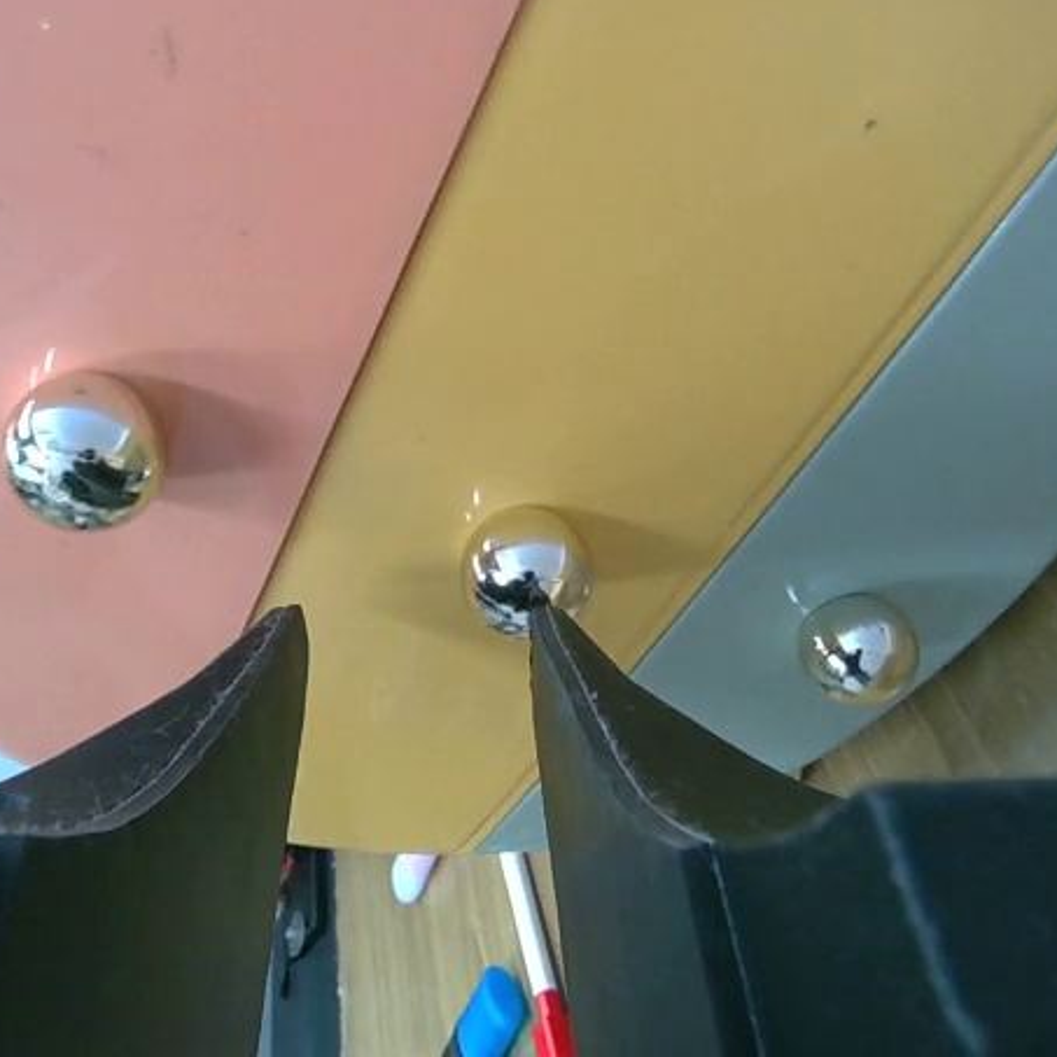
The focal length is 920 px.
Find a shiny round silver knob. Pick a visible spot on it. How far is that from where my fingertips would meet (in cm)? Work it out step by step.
Where the fingertips would meet: at (416, 623), depth ≈ 14.9 cm
Shiny round silver knob: at (859, 649), depth ≈ 19.0 cm
Ahead = object depth − fingertip depth = 19.0 − 14.9 = 4.1 cm
Right of the fingertips ≈ 9.0 cm
Down from the fingertips ≈ 1.1 cm
Straight-line distance = √(ahead² + right² + down²) = √(4.1² + 9.0² + 1.1²) = 10.0 cm
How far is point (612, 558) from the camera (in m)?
0.178
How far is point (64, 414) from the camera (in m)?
0.137
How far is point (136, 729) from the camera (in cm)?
9.4
